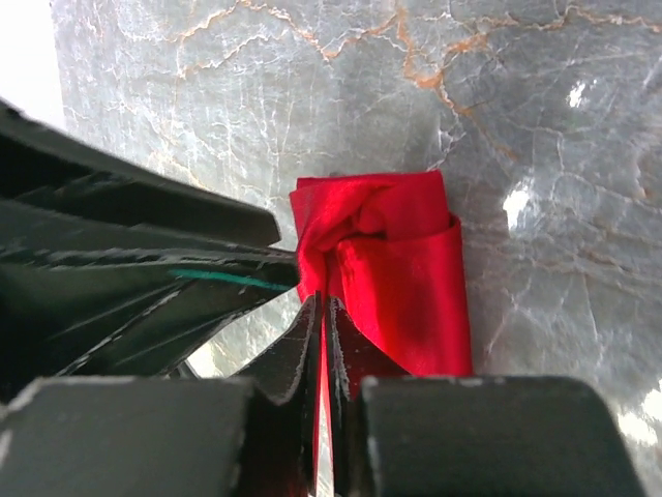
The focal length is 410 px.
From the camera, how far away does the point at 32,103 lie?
52.2 cm

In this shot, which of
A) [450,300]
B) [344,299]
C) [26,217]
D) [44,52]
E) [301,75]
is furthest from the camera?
[44,52]

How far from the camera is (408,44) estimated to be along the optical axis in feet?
0.449

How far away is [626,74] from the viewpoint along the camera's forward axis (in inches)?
3.82

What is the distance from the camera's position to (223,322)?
0.421 ft

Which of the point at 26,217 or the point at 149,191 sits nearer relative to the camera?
the point at 26,217

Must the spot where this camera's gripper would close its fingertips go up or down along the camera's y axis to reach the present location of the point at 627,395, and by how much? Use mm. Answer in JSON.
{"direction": "down", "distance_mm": 20}

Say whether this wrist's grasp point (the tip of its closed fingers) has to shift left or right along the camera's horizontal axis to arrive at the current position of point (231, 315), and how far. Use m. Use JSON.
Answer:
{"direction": "left", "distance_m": 0.029}

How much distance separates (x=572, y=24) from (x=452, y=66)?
3.4 centimetres

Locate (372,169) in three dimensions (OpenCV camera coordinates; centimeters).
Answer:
(1.7, -3.2, 16.1)

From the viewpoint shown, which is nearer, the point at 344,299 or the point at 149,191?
the point at 149,191

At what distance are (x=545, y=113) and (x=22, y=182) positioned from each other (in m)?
0.142

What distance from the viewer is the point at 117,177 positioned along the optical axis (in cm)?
11.4

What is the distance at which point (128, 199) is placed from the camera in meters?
0.119

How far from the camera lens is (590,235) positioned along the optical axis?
11.1cm

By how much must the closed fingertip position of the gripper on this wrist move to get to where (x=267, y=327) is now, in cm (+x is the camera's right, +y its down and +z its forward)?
(-3.6, 2.8, 10.3)

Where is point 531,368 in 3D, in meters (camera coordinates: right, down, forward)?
(0.066, 0.039, 0.132)

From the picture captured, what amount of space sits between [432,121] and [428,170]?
0.017m

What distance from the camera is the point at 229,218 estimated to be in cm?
13.8

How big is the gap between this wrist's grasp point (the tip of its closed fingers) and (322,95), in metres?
0.089

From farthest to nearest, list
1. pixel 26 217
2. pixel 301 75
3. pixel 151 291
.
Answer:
pixel 301 75 > pixel 151 291 > pixel 26 217

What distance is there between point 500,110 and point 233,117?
5.93 inches

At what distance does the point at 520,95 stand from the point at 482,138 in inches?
0.63

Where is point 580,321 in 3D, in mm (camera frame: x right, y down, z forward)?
(74, 21, 118)

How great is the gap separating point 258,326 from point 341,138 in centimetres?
14.2

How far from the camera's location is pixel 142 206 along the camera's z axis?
122mm

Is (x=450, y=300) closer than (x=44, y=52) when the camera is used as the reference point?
Yes
